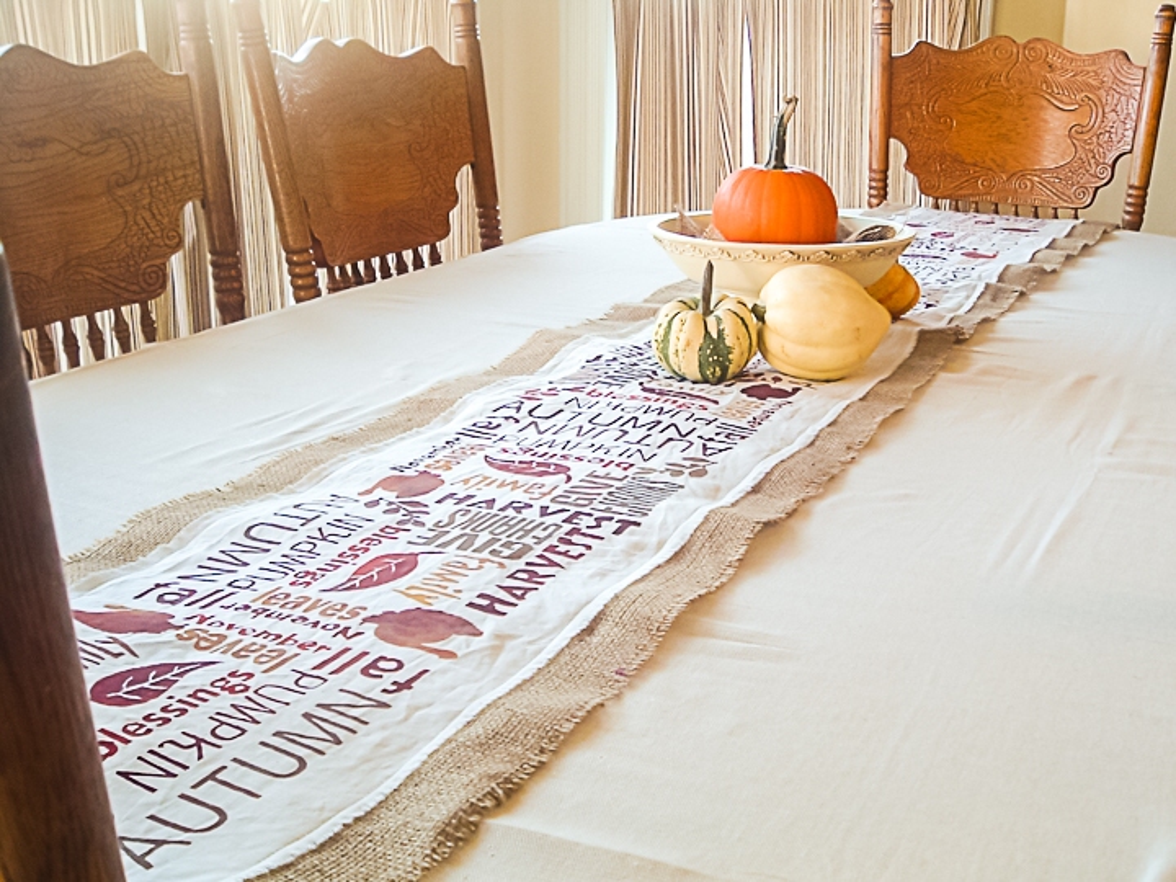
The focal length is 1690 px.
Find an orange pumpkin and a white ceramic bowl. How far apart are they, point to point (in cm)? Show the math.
Orange pumpkin: at (776, 200), depth ~ 191.6 cm
White ceramic bowl: at (775, 258), depth ~ 188.3 cm
Gap in the image plane ~ 7.0 cm
Depth gap = 191.6 - 188.3 = 3.3 cm
Distance = sqrt(gap in the image plane**2 + depth gap**2) = sqrt(7.0**2 + 3.3**2) = 7.7 cm
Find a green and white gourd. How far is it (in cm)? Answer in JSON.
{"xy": [706, 335], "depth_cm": 178.0}
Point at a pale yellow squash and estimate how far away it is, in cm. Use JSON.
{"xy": [819, 322], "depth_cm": 177.1}
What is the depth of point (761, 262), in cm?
189.1
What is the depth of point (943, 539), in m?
1.440
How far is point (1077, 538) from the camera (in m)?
1.451
